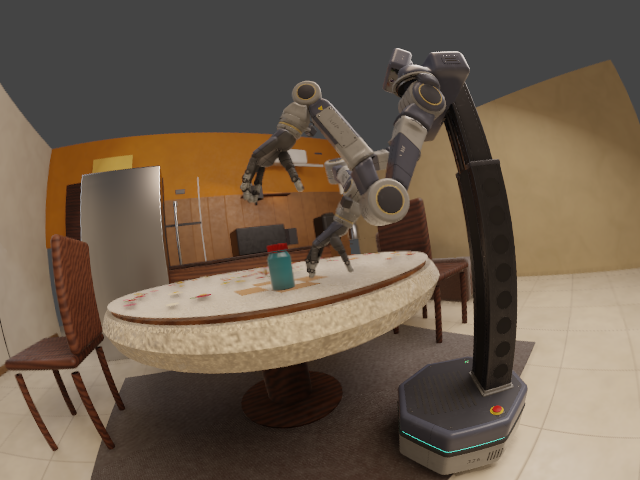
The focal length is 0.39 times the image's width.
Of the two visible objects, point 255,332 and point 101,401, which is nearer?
point 255,332

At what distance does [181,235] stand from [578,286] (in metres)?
5.363

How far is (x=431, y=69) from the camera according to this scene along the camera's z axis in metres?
0.479

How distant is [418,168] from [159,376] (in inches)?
176.60

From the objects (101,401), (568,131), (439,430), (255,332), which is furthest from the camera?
(568,131)

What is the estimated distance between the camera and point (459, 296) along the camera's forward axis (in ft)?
7.602

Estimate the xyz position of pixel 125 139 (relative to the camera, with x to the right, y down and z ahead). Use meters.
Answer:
(-3.359, -1.736, 3.078)

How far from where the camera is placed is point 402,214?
1.551 ft

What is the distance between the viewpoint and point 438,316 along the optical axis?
61.22 inches

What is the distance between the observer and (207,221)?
12.430 ft

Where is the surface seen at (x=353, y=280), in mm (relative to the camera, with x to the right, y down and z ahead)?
(93, 113, 676)

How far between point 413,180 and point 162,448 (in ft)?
15.002

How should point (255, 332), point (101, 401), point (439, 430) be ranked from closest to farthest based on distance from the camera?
1. point (255, 332)
2. point (439, 430)
3. point (101, 401)

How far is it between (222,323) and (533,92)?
13.025 ft

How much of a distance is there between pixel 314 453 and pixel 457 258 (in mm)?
2292

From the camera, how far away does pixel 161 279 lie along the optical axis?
2083mm

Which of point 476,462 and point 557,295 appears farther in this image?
point 557,295

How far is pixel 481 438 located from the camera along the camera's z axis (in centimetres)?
45.7

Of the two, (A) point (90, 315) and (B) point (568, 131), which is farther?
(B) point (568, 131)

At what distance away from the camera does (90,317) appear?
0.853 meters

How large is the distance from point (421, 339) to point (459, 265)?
0.652 m

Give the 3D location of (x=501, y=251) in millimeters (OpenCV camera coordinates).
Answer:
(549, 35, 606)

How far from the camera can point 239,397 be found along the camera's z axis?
4.060 ft
